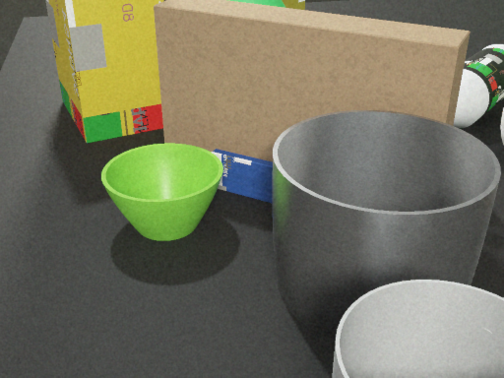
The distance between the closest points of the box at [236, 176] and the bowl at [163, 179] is 2.0 cm.
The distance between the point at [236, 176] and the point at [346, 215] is 18.8 cm.
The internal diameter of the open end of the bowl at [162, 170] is 7.8 cm.
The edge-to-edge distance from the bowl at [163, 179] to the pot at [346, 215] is 4.8 cm.
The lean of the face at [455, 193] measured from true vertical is 2°.
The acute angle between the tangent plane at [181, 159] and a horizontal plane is 69°.
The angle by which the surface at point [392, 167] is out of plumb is 2°.
